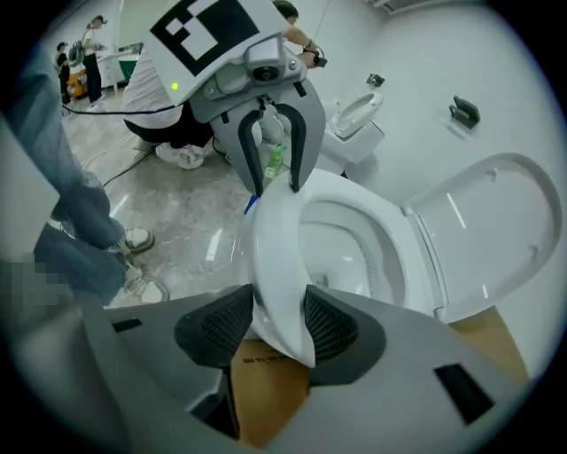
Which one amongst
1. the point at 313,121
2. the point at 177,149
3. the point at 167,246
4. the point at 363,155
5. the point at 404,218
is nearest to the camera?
the point at 313,121

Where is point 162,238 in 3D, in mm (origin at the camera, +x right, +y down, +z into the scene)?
(-524, 72, 476)

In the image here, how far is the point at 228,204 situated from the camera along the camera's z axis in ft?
2.19

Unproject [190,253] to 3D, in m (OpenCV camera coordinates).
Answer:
(-0.385, 0.131, 0.503)

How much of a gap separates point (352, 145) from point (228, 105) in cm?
96.4

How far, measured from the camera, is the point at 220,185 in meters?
0.70

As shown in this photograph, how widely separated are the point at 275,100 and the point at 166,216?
691 millimetres

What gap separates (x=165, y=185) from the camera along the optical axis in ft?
1.90

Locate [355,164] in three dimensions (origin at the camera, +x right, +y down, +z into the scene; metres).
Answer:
(0.704, -0.550, 1.118)

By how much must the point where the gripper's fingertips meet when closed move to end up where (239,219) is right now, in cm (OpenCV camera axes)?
(-20.2, -6.9, 54.9)

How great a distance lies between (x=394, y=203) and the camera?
69.8 cm

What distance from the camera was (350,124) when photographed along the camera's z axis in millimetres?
692

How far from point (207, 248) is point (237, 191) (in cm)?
35.0

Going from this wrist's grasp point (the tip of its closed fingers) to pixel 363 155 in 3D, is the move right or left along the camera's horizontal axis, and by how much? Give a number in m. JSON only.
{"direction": "right", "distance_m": 0.599}

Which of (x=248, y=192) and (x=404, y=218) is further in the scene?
(x=248, y=192)

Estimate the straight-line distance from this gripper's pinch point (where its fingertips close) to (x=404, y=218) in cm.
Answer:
47.1

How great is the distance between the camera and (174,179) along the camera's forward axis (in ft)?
2.01

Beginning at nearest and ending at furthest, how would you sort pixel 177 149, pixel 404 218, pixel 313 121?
1. pixel 313 121
2. pixel 404 218
3. pixel 177 149

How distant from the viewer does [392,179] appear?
2.403ft

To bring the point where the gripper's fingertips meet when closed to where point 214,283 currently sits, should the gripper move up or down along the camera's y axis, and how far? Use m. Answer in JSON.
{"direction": "down", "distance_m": 0.194}

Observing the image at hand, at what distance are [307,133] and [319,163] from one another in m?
0.99

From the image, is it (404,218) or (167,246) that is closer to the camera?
(404,218)

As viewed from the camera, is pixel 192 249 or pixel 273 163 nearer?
pixel 192 249

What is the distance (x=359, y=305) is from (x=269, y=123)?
3.366 feet

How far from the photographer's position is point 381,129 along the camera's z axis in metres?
0.65

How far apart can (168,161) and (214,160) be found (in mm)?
284

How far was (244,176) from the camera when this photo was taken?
0.14 metres
